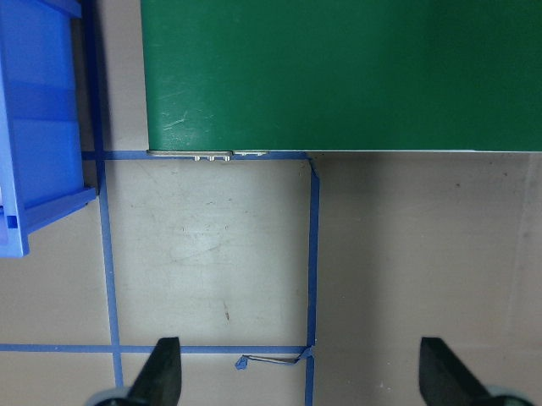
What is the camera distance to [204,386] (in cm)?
49.5

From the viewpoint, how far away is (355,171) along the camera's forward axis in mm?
438

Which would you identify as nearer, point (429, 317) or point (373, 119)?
point (373, 119)

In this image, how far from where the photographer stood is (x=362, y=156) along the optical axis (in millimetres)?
435

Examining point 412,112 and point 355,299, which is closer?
point 412,112

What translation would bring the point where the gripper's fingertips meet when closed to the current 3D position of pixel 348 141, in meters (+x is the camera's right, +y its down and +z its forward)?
(0.057, -0.116, 0.202)

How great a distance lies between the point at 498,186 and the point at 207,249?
1.112 feet

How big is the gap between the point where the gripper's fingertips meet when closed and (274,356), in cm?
35.0

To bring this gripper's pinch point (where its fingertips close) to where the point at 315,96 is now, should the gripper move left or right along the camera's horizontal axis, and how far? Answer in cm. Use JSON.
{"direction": "right", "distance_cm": 2.6}

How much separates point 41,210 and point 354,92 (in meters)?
0.30

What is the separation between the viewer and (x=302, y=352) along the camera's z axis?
48.3cm

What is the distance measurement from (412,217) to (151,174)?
0.30 metres

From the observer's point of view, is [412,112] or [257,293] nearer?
[412,112]

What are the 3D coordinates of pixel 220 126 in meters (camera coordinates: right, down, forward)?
(-0.048, -0.072, 0.359)

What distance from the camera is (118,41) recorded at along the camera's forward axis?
410 millimetres

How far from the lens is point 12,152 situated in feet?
0.99

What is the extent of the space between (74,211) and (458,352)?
47.6cm

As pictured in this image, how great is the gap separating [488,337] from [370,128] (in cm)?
31.6

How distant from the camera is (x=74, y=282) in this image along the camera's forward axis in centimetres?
46.7

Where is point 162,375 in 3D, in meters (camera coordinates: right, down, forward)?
(-0.034, 0.053, 0.121)

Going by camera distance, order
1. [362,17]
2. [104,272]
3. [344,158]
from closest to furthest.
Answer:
[362,17]
[344,158]
[104,272]

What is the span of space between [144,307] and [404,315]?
31.4 cm

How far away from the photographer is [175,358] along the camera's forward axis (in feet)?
0.45

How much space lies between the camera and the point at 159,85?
0.35 m

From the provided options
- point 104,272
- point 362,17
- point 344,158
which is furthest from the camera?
point 104,272

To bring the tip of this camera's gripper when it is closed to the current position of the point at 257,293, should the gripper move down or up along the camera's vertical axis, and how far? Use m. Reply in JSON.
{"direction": "down", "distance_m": 0.048}

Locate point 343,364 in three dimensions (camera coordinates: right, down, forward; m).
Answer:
(0.087, 0.200, 0.488)
